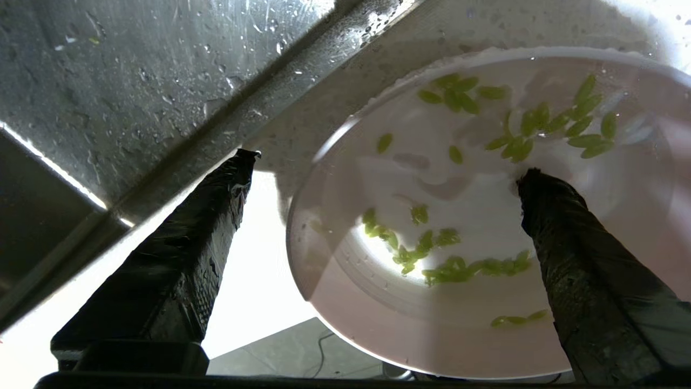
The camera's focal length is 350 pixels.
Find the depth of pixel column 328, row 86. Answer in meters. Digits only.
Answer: 0.139
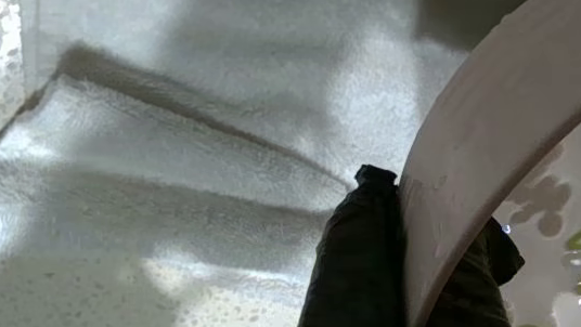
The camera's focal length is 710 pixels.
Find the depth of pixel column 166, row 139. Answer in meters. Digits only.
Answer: 0.298
